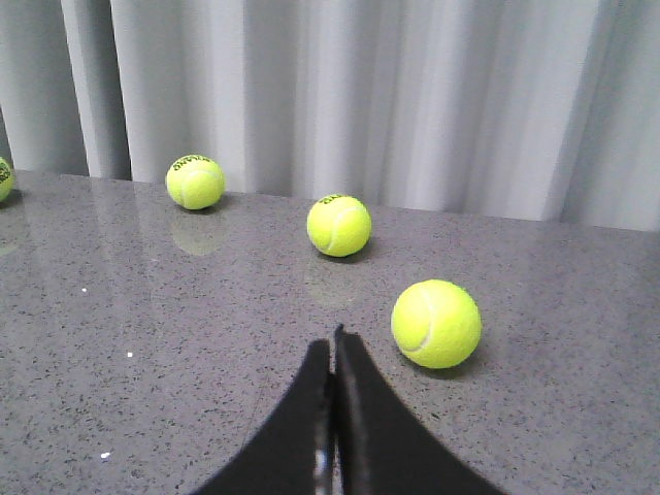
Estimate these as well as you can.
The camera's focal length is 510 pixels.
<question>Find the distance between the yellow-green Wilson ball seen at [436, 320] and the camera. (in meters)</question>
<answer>0.36 m.</answer>
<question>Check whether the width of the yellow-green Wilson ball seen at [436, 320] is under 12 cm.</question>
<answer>Yes.</answer>
